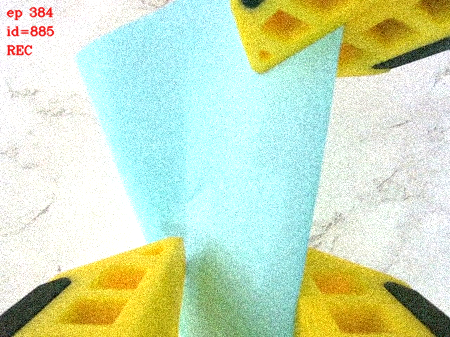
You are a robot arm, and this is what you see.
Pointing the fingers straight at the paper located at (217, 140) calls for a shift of 0 inches left and 1 inch up.
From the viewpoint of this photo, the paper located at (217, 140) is 4 inches away.
